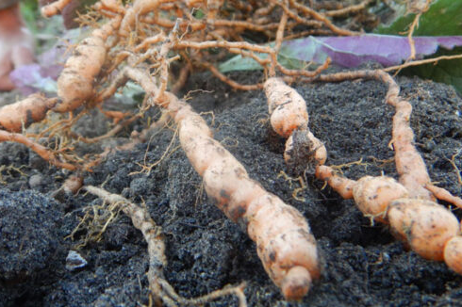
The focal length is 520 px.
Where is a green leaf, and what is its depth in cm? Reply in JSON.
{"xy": [445, 18], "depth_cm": 35.7}
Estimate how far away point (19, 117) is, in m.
0.324
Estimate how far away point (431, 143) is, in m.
0.295
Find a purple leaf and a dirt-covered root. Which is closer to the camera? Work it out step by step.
Purple leaf: at (371, 49), depth ~ 36.6 cm
Dirt-covered root: at (244, 199), depth ~ 24.9 cm
Comparison: 24.9 < 36.6
Closer to the camera: dirt-covered root
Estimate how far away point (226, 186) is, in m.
0.253
